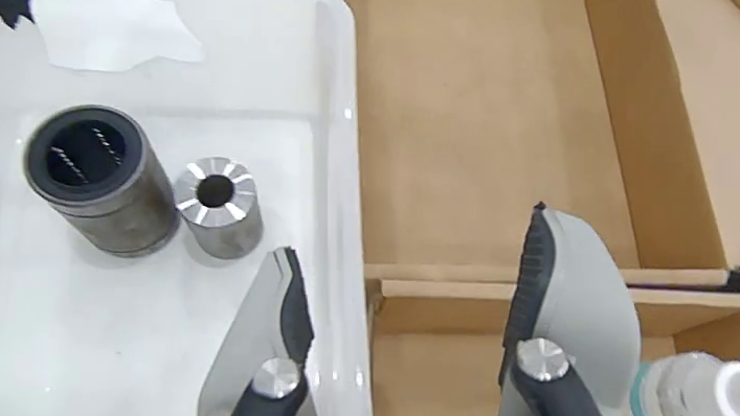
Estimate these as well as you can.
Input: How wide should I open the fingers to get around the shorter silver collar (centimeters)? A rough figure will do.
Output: Around 4 cm.
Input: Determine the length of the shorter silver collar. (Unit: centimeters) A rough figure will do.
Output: Around 6 cm.
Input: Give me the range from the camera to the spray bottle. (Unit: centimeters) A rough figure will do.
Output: Around 20 cm.
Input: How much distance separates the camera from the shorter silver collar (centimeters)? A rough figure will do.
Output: Around 25 cm.
